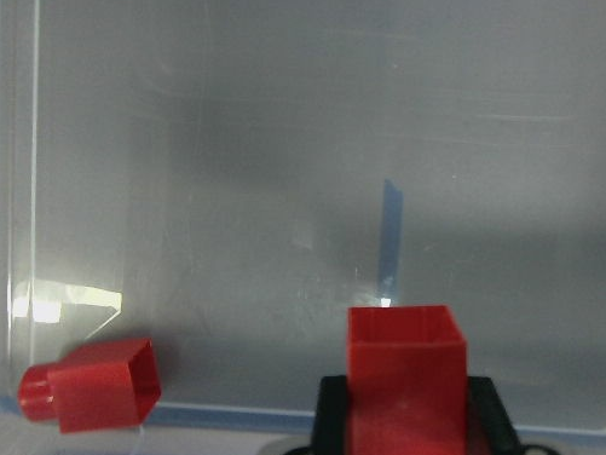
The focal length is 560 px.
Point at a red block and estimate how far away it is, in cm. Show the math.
Position in the image: (103, 386)
Opposite edges: (83, 346), (93, 429)
Apparent span = √((93 − 83)² + (429 − 346)²) = 84 px
Physical span ≈ 3.9 cm
Distance = focal length × physical span / apparent span = 560 × 3.9 / 84 = 26.0 cm
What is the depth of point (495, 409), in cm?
13.6
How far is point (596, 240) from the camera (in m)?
0.287
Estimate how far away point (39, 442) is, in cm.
27.8
